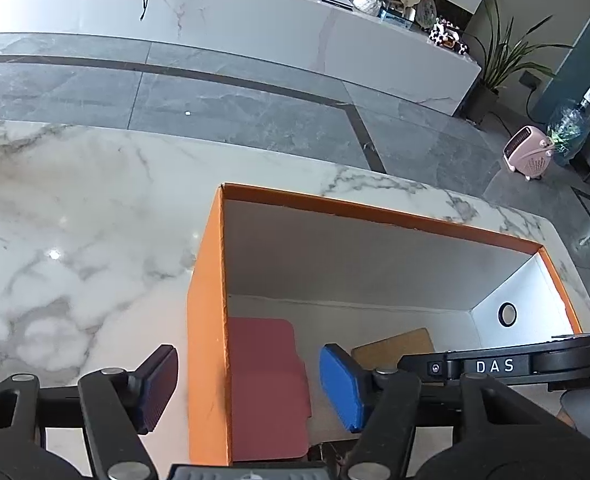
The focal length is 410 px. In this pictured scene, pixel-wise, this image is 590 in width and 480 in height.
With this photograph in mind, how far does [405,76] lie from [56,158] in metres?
1.564

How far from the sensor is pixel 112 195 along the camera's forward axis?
32.4 cm

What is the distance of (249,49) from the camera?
4.611ft

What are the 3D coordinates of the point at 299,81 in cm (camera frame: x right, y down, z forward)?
(2.5, -58.1, 142.7)

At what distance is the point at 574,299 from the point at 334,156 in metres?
0.821

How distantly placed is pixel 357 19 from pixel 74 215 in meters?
1.412

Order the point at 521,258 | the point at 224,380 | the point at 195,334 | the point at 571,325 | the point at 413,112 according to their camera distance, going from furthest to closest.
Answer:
the point at 413,112, the point at 521,258, the point at 571,325, the point at 195,334, the point at 224,380

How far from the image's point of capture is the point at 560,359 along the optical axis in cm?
14.4

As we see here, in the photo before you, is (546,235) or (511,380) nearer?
(511,380)

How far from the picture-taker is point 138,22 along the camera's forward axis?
122.7 centimetres

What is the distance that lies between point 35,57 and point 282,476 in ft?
4.728

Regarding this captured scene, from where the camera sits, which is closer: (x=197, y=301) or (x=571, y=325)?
(x=197, y=301)

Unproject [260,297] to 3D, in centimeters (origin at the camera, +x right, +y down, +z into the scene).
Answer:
(-2.6, 4.3, 30.4)

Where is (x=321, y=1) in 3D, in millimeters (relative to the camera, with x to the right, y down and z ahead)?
(118, -869, 1317)

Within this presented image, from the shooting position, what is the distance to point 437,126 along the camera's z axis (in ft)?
5.357

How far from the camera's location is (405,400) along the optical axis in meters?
0.085

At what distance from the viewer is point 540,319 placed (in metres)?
0.302

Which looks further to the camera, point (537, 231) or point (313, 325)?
point (537, 231)

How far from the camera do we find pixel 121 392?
0.088m

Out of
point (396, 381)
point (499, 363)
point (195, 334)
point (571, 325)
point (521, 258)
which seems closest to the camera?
point (396, 381)

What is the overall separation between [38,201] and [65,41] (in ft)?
4.016

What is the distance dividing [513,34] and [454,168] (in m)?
0.927

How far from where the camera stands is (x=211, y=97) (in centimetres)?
117.4
